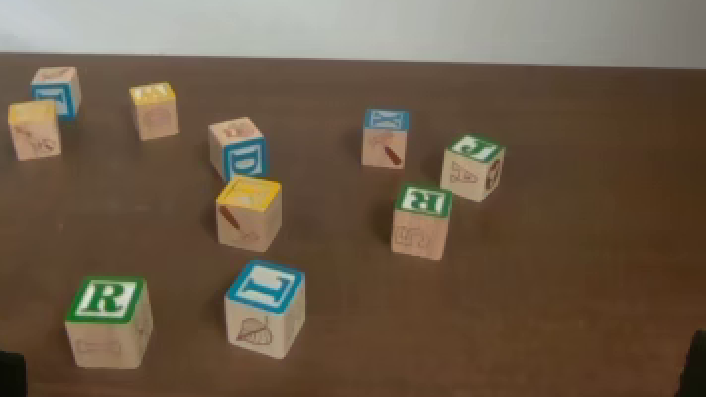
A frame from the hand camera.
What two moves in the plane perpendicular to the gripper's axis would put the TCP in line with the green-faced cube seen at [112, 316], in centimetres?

9.6cm to the left; 12.6cm down.

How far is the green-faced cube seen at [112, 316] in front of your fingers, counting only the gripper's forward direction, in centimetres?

16.0cm.

